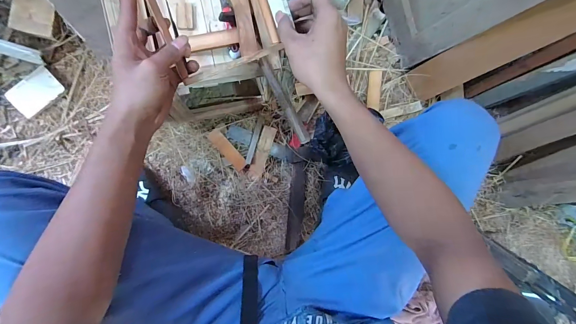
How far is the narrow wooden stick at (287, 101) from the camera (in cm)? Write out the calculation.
Edges: (262, 58), (306, 142)
Physical size ≈ 16.9 cm
Apparent size = sqrt((306 - 262)^2 + (142 - 58)^2) = 95 px
Focal length ≈ 280 px
Depth = focal length * physical size / apparent size = 280 * 16.9 / 95 = 49.8 cm
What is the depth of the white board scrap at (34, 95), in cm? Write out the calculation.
Edges: (14, 107), (53, 75)
Physical size ≈ 13.2 cm
Apparent size = sqrt((53 - 14)^2 + (107 - 75)^2) = 50 px
Depth = focal length * physical size / apparent size = 280 * 13.2 / 50 = 73.9 cm
